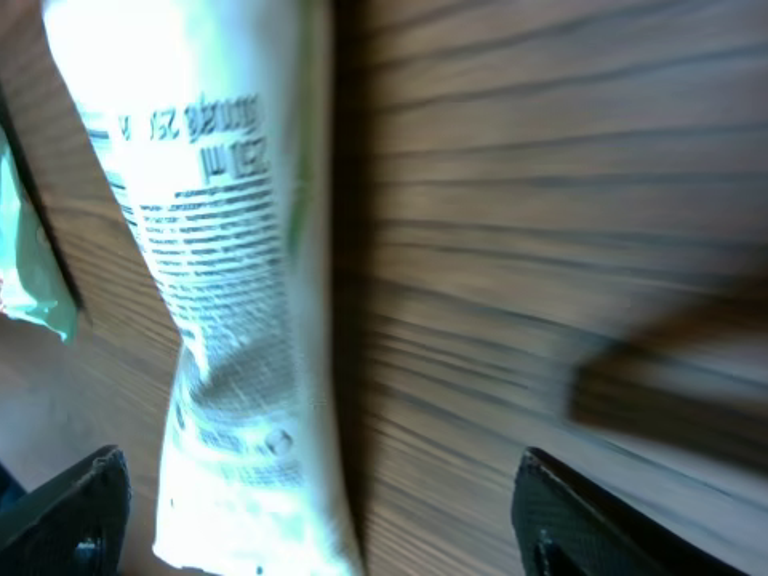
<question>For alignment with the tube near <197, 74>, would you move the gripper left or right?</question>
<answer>Left.</answer>
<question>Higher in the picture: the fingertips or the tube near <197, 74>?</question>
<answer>The tube near <197, 74>.</answer>
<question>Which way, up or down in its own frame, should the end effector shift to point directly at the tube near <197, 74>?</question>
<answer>Up.</answer>
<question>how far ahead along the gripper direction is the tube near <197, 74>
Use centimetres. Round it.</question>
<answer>About 2 cm.</answer>
